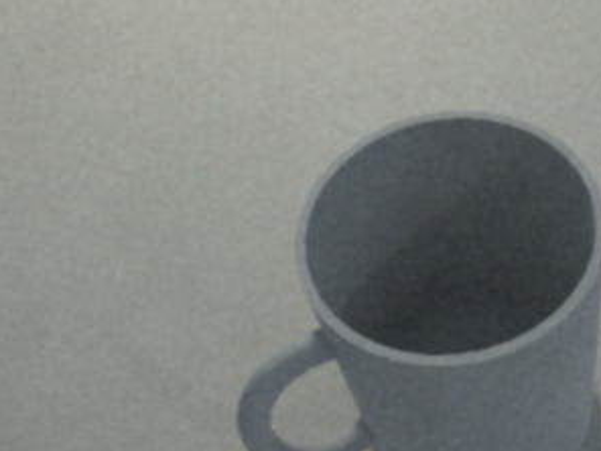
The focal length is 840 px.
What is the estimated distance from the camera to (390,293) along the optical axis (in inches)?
12.34

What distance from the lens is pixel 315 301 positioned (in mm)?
227

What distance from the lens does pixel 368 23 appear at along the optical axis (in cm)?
46.0

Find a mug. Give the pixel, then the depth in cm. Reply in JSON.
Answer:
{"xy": [447, 281], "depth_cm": 32.5}

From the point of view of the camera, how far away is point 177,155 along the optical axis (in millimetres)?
434

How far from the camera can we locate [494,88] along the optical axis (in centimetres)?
41.0

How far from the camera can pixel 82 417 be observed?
356mm

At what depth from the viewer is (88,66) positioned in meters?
0.49

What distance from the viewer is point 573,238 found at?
258 millimetres
